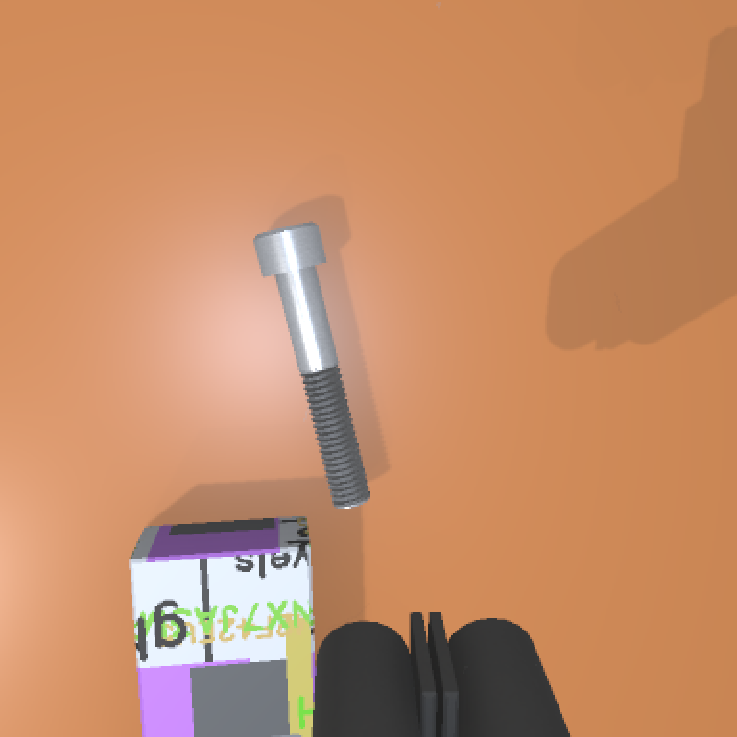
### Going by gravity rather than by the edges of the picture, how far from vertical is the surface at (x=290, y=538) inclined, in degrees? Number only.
1

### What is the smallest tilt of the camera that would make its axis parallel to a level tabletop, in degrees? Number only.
79

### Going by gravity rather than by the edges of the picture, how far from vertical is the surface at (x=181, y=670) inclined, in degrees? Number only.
90

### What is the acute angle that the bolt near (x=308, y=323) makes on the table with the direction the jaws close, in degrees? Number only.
77

